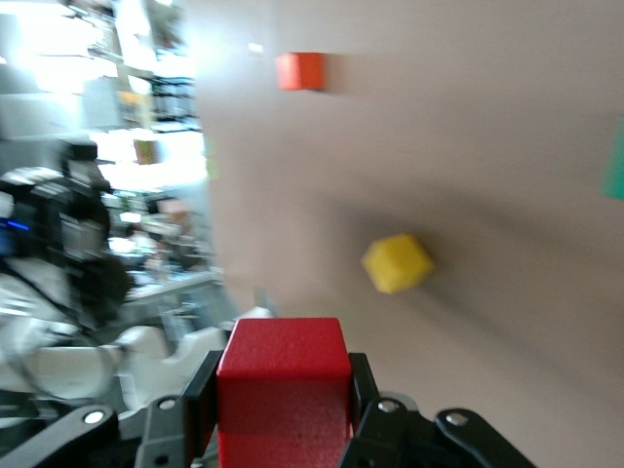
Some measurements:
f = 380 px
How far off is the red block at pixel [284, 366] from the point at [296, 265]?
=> approx 67.7 centimeters
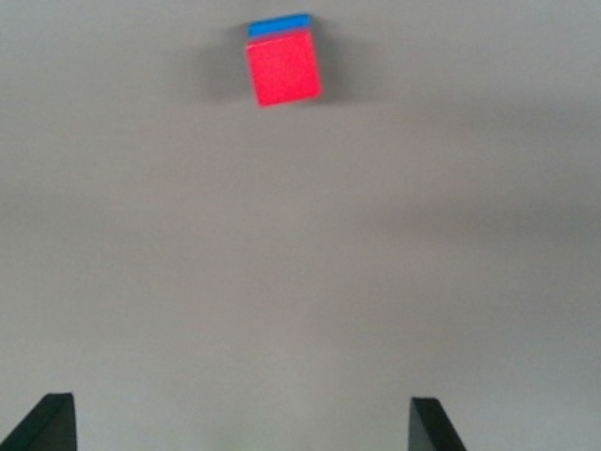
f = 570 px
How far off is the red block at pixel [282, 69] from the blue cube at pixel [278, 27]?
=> approx 4.8 centimeters
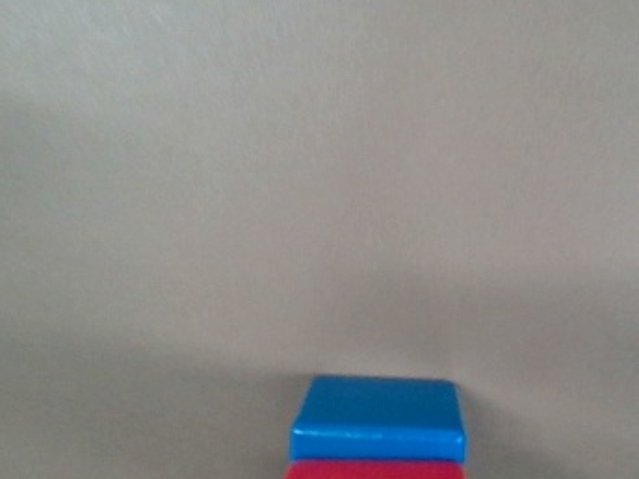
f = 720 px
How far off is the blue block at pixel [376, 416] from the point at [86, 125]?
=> approx 13.1 centimeters
